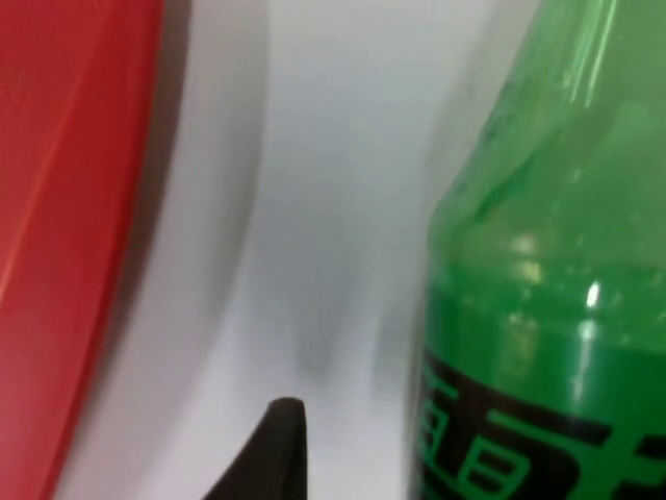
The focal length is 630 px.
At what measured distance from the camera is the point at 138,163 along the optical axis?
0.407ft

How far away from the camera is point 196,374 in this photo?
0.484 feet

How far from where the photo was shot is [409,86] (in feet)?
0.421

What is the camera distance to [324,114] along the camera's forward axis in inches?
5.21

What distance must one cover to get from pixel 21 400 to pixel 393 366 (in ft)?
0.257

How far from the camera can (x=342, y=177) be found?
0.439 ft

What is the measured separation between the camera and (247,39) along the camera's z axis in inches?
5.23

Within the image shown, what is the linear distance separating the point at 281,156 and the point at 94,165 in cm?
3.7

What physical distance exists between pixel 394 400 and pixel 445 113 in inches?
2.44

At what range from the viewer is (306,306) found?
0.459 ft

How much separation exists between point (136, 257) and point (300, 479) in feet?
0.237

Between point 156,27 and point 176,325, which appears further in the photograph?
point 176,325

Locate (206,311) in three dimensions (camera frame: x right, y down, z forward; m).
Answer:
(-0.029, 0.010, 0.145)

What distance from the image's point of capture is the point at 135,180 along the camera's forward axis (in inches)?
4.91

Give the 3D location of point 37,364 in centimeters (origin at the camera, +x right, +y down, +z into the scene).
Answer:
(-6.0, 2.0, 13.1)

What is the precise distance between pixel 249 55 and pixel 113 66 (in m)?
0.028

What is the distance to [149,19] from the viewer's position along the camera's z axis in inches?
4.70

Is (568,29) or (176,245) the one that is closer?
(568,29)

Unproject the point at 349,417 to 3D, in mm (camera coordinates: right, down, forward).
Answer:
(4, 33, 142)

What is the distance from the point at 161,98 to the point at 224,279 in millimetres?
42
